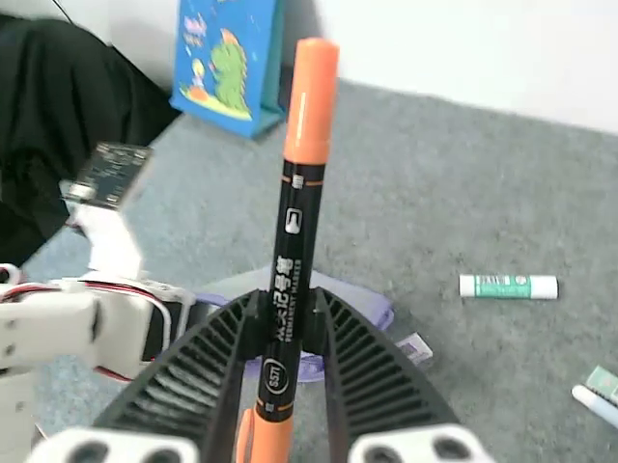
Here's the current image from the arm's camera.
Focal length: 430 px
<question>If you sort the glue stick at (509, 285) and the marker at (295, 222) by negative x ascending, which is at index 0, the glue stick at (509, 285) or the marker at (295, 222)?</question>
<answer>the glue stick</answer>
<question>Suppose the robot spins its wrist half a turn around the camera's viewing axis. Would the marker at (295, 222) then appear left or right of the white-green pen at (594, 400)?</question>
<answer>right</answer>
